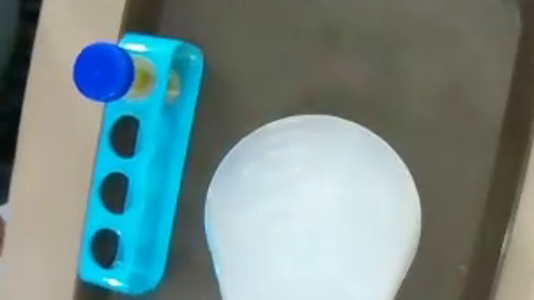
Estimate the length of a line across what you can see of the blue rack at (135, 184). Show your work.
True size ≈ 17.3 cm
Edges: (97, 287), (145, 34)
Size in pixels = √((145 - 97)² + (287 - 34)²) = 258 px
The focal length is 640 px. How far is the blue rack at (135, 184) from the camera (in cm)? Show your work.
Depth = focal length × true size / size in pixels = 640 × 17.3 / 258 = 42.9 cm
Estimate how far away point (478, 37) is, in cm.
39.8
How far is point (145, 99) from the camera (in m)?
0.403
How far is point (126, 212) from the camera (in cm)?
41.5
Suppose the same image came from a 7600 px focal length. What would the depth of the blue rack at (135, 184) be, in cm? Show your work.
Depth = focal length × true size / size in pixels = 7600 × 17.3 / 258 = 509.6 cm
